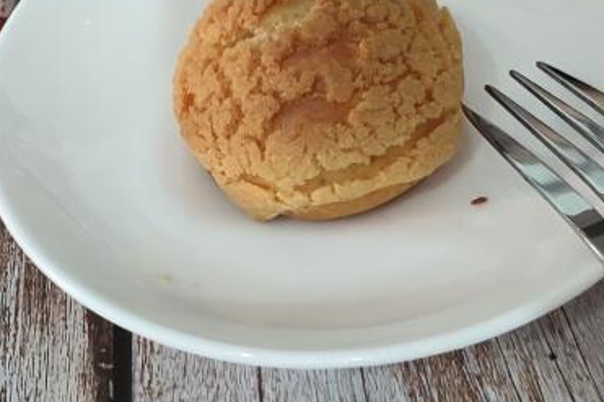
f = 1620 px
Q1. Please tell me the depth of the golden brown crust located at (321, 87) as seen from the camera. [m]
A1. ~0.371 metres

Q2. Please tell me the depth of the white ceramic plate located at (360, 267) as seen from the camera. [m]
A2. ~0.361 metres

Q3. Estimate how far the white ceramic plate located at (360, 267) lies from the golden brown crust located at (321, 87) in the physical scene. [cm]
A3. ~4.3 centimetres

